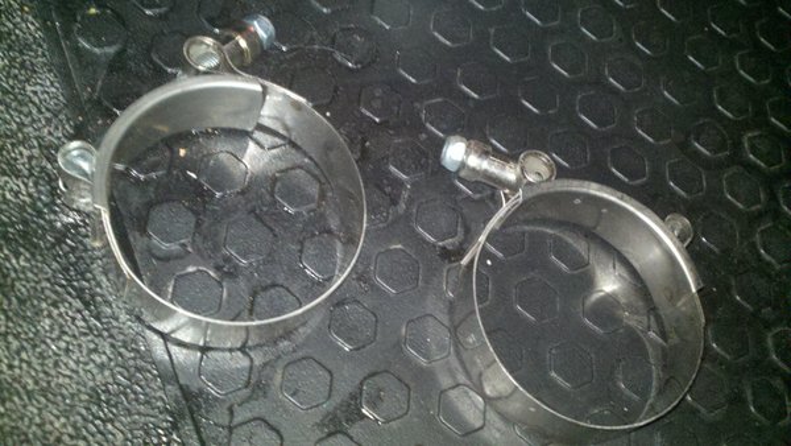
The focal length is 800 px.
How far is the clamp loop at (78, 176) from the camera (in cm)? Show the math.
Endpoints: (78, 140), (75, 209)
Physical size ≈ 2.2 cm
Apparent size = √((78 - 75)² + (209 - 140)²) = 69 px
Depth = focal length × physical size / apparent size = 800 × 2.2 / 69 = 25.5 cm
